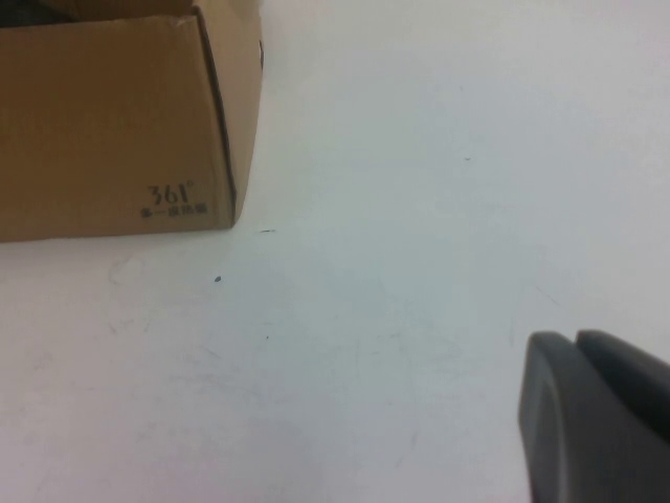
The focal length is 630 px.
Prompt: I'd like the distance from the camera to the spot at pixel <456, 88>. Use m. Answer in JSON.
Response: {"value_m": 0.497}

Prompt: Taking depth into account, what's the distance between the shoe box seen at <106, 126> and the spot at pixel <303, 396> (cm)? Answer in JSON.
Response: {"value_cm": 16.5}

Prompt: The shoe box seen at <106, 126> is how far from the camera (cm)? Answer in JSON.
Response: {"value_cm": 31.5}

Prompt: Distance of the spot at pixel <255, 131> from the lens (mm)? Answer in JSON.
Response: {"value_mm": 454}

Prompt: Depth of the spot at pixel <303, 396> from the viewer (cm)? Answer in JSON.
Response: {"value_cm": 27.5}

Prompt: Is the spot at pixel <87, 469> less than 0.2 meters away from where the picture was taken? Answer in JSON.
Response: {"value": false}

